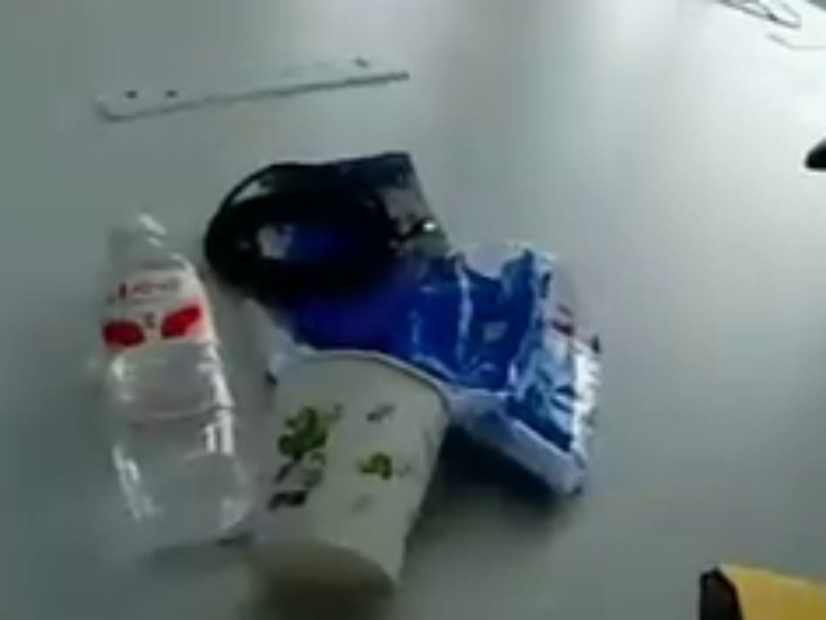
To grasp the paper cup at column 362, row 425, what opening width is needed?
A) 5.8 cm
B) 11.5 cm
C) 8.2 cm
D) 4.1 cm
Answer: A) 5.8 cm
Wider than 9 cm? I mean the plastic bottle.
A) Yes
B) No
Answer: B) No
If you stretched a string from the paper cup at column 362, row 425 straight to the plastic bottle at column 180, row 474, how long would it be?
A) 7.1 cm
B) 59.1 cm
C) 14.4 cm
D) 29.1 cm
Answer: A) 7.1 cm
